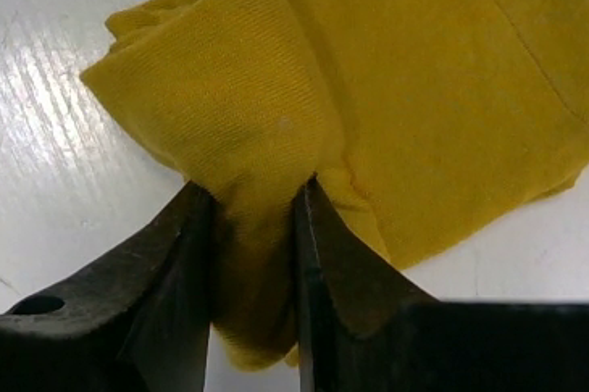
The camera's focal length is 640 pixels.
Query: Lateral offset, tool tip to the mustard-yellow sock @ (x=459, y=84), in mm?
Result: right: 51 millimeters
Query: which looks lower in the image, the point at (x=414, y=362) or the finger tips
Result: the point at (x=414, y=362)
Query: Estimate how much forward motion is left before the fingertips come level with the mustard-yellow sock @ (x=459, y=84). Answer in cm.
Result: 2.7 centimeters
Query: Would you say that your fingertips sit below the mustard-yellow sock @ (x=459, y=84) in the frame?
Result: yes
